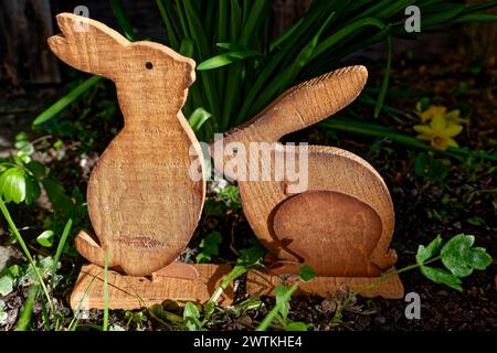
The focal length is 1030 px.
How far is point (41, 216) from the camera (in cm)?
101.0
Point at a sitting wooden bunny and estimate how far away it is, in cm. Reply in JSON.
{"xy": [330, 194], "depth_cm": 85.4}
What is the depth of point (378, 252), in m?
0.88
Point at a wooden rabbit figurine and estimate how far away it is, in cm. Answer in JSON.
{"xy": [139, 152], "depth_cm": 83.4}
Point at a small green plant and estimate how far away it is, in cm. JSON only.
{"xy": [432, 254], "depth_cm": 87.1}
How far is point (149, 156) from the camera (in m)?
0.83
